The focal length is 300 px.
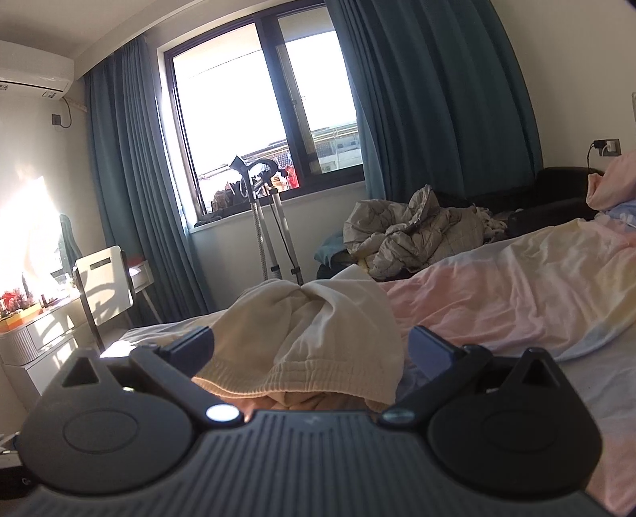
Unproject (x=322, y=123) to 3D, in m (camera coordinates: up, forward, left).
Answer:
(0.878, 1.813, -0.034)

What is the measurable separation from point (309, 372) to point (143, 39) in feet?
8.136

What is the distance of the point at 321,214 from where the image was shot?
5.908 ft

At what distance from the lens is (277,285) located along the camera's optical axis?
0.503 metres

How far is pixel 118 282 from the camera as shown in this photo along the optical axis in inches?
52.28

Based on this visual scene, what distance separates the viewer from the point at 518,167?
156.3cm

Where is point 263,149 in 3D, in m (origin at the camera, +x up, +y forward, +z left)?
(0.738, 1.914, 0.364)

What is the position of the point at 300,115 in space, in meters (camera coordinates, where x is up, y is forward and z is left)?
(0.928, 1.795, 0.109)

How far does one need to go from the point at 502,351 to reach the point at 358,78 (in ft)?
5.282

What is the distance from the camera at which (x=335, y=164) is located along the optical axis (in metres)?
1.876

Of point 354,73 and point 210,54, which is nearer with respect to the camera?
point 354,73

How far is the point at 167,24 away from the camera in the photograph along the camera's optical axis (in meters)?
1.508

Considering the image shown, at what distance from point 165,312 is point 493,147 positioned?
2470mm

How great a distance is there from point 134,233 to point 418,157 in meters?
1.955

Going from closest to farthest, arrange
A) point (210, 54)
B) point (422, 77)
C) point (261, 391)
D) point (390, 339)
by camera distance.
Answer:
1. point (261, 391)
2. point (390, 339)
3. point (422, 77)
4. point (210, 54)

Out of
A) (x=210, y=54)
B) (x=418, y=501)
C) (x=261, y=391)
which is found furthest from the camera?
(x=210, y=54)

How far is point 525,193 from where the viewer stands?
1550 mm

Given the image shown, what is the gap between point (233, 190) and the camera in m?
2.017

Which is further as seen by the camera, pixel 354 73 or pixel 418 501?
pixel 354 73

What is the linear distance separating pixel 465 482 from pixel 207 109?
2294 millimetres

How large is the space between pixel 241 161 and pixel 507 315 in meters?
1.320

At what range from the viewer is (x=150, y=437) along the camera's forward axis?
4.4cm

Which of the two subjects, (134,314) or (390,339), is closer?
(390,339)
